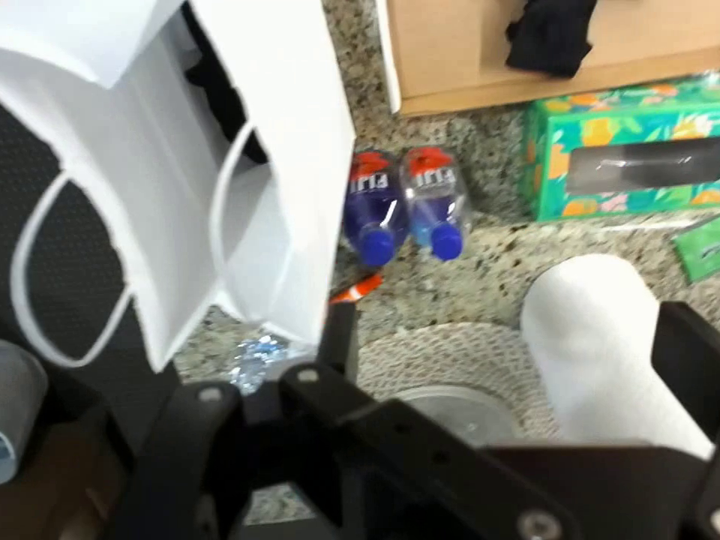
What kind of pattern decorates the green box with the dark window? Orange fruit and leaves
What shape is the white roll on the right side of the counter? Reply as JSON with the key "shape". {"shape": "cylinder"}
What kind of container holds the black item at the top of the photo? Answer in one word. Box
Order the dark cloth near (x=220, y=94) and the point at (x=7, y=406) by distance to the camera: which is closest? Reply in plain English. The closer one is the dark cloth near (x=220, y=94).
